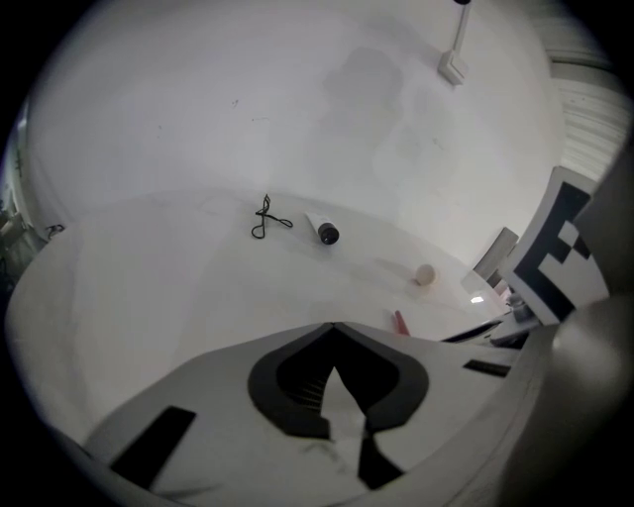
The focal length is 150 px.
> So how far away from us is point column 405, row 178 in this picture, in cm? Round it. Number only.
41
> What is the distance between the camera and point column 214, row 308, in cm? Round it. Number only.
11
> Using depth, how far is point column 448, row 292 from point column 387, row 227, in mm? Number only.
266
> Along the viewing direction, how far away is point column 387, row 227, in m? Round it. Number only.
0.46
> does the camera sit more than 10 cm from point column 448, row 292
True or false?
True
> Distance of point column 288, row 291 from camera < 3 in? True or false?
False
